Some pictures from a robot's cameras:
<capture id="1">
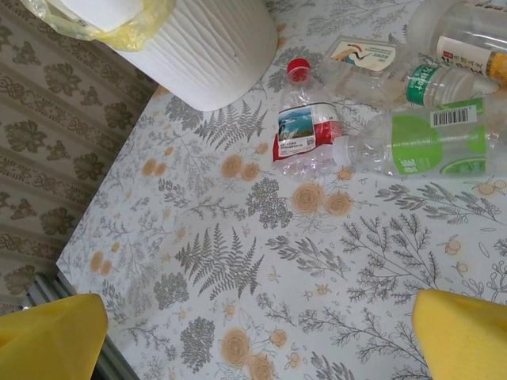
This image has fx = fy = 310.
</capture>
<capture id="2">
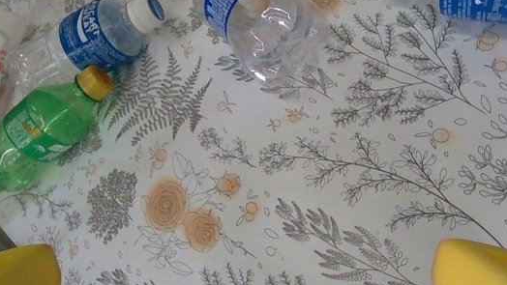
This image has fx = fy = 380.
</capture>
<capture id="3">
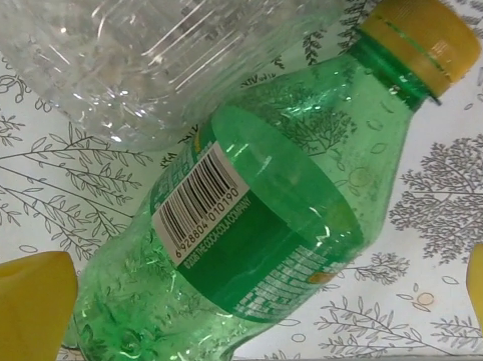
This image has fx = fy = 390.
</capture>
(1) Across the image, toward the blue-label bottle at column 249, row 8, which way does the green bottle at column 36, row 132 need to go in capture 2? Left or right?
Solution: right
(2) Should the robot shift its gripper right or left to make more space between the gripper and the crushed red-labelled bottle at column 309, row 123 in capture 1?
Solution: left
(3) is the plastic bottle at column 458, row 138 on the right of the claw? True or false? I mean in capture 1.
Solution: true
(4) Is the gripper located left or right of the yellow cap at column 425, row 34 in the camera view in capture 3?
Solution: left
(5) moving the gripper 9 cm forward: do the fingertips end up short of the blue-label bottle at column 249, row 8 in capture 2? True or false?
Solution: true
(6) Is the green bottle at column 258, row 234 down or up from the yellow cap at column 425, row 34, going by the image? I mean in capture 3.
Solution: down
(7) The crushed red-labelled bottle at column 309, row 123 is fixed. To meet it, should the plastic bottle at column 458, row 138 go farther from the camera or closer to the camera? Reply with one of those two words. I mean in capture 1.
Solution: farther
